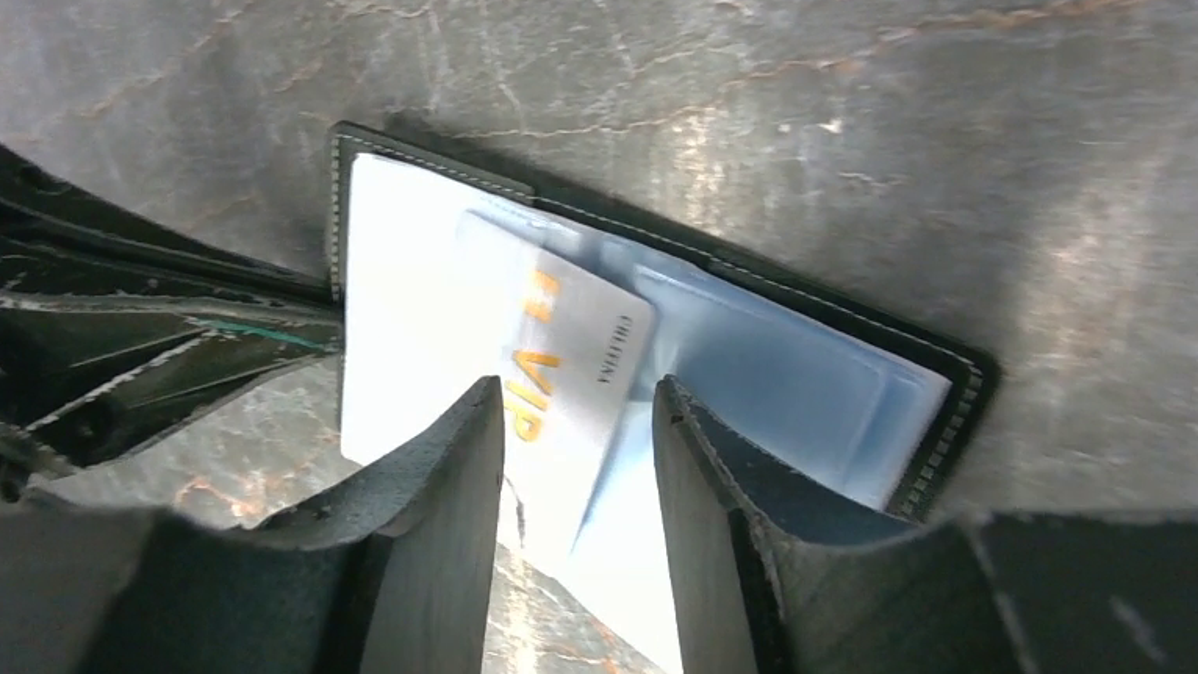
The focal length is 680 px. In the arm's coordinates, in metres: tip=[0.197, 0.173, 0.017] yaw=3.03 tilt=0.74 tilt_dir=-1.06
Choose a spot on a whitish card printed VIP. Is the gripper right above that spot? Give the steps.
Whitish card printed VIP: at (570, 357)
Where the gripper would land: (598, 376)
Gap right in the image: about -0.007 m
Gap up in the image: about 0.003 m
Image right, in the arm's axes = (cos(yaw), sin(yaw)) = (cos(3.03), sin(3.03)) = (-0.994, 0.111)
Image up, in the arm's axes = (-sin(yaw), cos(yaw)) = (-0.111, -0.994)
Move = gap right * image right + gap up * image up = -0.007 * (-0.994, 0.111) + 0.003 * (-0.111, -0.994) = (0.007, -0.004) m
Goal = tip + move = (0.197, 0.173) + (0.007, -0.004) = (0.204, 0.169) m
Length of the move = sqrt(0.007^2 + (-0.004)^2) = 0.008 m
Lined up (within 0.02 m)? 0.008 < 0.02, so yes
